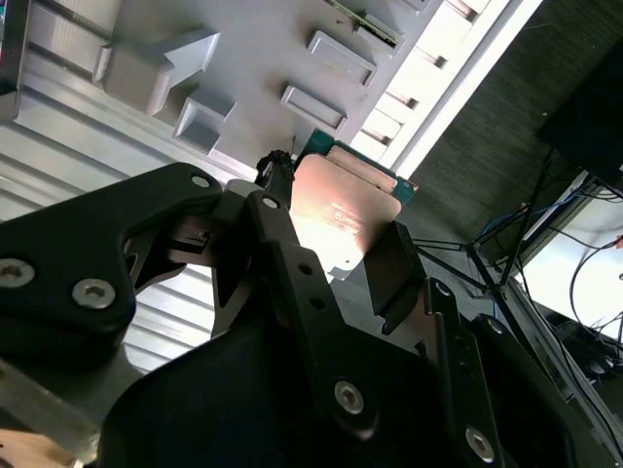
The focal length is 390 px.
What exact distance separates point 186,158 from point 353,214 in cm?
26.9

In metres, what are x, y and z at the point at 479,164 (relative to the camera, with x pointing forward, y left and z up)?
(1.262, -0.556, 0.219)

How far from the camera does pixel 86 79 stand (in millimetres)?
335

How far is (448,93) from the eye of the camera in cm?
33.8

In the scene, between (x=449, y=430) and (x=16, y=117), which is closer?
(x=449, y=430)

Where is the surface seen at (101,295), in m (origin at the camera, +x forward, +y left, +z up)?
(0.065, 0.035, -0.011)

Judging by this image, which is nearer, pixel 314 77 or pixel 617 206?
pixel 314 77

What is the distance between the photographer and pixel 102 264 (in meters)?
0.070

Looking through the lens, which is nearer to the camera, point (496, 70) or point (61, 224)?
point (61, 224)

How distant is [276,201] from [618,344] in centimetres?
193.8

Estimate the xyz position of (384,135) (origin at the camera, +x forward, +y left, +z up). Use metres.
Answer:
(0.358, -0.069, 0.089)

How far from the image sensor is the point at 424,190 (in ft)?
4.325

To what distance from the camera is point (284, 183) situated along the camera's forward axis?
132 millimetres

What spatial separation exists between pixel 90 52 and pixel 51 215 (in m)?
0.321

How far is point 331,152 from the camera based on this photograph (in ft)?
0.456

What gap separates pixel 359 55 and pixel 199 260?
0.867 ft

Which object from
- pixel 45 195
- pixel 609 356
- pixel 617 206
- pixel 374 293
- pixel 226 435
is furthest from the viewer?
pixel 609 356

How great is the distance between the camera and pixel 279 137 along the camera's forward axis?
1.161 ft

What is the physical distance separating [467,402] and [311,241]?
9.3 centimetres

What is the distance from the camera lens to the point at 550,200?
128.0 cm

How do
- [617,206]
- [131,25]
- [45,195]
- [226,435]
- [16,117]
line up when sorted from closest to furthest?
1. [226,435]
2. [131,25]
3. [16,117]
4. [45,195]
5. [617,206]

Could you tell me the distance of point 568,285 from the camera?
53.28 inches

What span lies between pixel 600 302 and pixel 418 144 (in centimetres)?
146.4
